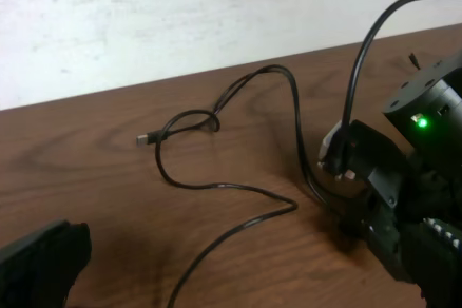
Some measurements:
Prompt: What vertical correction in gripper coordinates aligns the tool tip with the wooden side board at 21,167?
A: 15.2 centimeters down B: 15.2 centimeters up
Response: A

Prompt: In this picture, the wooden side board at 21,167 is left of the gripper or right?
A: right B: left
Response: B

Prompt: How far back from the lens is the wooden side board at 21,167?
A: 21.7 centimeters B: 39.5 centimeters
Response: B

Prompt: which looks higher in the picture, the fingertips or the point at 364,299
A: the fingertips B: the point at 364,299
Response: A

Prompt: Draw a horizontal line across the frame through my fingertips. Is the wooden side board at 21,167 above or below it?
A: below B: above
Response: B

